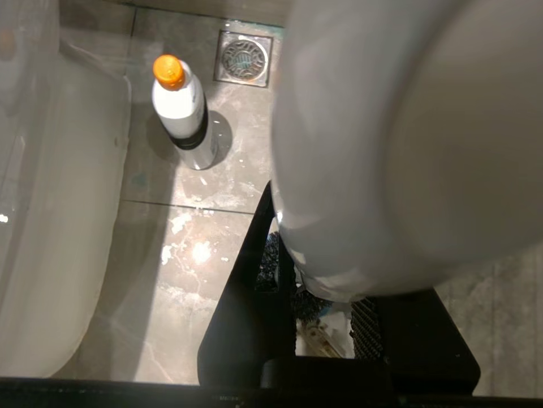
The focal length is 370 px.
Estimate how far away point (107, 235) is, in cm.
59.0
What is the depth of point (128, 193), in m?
0.62
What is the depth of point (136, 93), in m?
0.64
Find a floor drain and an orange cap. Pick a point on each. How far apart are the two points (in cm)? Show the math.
Floor drain: at (244, 56), depth ~ 67.7 cm
Orange cap: at (168, 71), depth ~ 38.3 cm
Offset across the image ~ 14.2 cm
Depth offset = 67.7 - 38.3 = 29.4 cm
Straight-line distance = sqrt(offset across the image**2 + depth offset**2) = sqrt(14.2**2 + 29.4**2) = 32.6 cm
